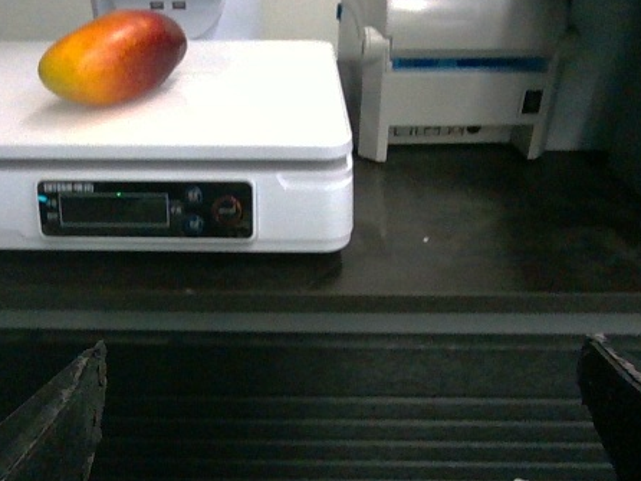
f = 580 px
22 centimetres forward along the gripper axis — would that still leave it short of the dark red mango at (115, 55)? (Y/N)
Y
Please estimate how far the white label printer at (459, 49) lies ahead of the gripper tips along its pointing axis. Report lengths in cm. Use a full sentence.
The white label printer at (459, 49) lies ahead of the gripper tips, along the gripper axis, by 42.7 centimetres.
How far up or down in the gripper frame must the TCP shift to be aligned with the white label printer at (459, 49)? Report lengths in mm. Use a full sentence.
The up/down move of the end effector in its own frame that lines it up with the white label printer at (459, 49) is 39 millimetres down.
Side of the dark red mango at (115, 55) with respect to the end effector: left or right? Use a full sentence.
From the hand's current position, the dark red mango at (115, 55) is to the left.
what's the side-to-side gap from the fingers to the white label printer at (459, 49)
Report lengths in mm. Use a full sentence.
I need to move sideways to line up with the white label printer at (459, 49), and the move is 135 millimetres to the right.
